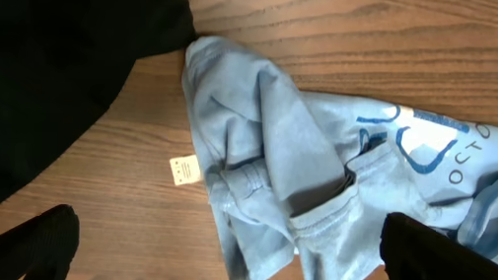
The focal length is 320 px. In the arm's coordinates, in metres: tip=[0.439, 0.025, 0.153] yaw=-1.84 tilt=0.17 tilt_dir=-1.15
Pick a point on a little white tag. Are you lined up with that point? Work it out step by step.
Little white tag: at (183, 169)
Spot straight below the gripper: (206, 95)
Error right in the image ≈ -0.019 m
Error up in the image ≈ -0.076 m
Image right, in the arm's axes = (cos(yaw), sin(yaw)) = (cos(-1.84), sin(-1.84)) = (-0.266, -0.964)
Image up, in the arm's axes = (-sin(yaw), cos(yaw)) = (0.964, -0.266)
Move = error right × image right + error up × image up = -0.019 × (-0.266, -0.964) + (-0.076) × (0.964, -0.266) = (-0.068, 0.039) m
Target = tip + move = (0.439, 0.025) + (-0.068, 0.039) = (0.371, 0.064) m
Length of the move = √((-0.068)² + 0.039²) = 0.078 m
Lined up (within 0.02 m)? 0.078 ≥ 0.02, so no
